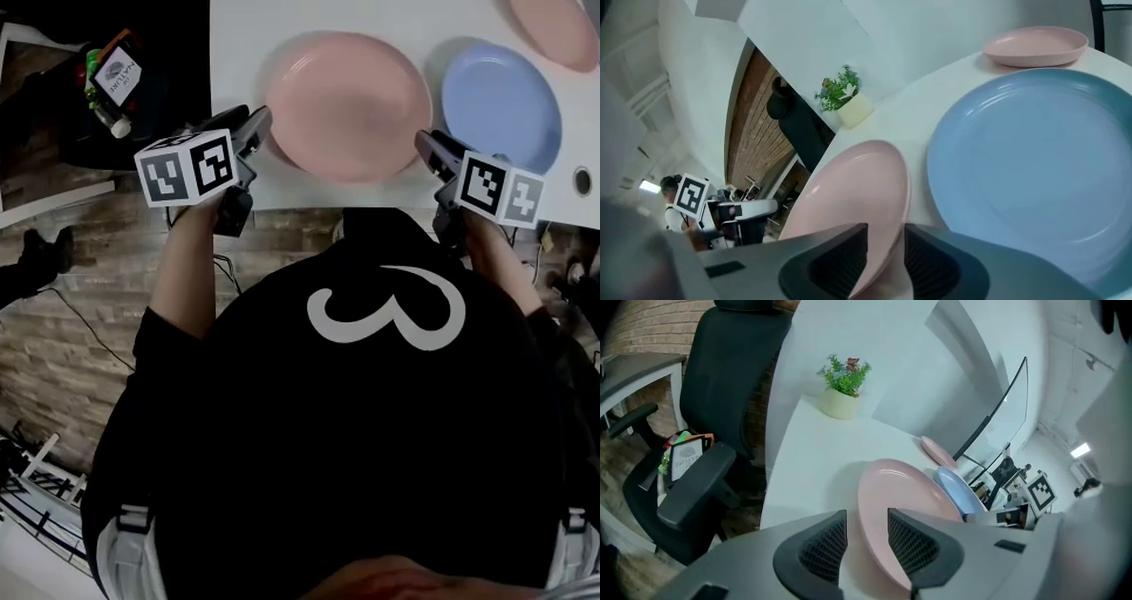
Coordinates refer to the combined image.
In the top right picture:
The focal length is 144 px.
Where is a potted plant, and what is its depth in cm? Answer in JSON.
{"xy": [841, 97], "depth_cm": 43.2}
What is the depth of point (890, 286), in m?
0.110
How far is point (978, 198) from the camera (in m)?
0.112
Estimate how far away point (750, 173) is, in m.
1.918
